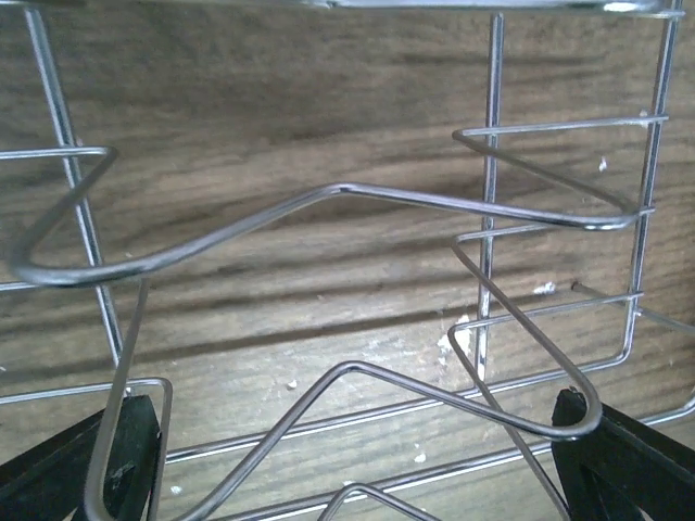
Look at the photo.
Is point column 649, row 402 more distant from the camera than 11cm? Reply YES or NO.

YES

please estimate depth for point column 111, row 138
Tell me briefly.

12.1cm, roughly.

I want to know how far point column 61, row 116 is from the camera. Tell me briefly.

It's about 11.6cm away.

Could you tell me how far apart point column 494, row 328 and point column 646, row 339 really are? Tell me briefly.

I'd say 8.5cm.

